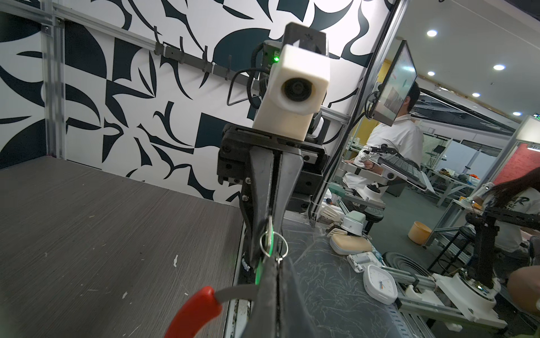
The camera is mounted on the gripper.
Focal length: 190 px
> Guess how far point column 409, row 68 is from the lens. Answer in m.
0.635 m
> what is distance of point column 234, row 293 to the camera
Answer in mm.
93 mm
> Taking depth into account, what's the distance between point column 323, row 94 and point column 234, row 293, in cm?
11.2 cm
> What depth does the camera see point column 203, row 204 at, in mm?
707 mm
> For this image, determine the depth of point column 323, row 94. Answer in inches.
4.5 in
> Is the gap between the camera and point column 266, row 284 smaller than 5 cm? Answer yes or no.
no
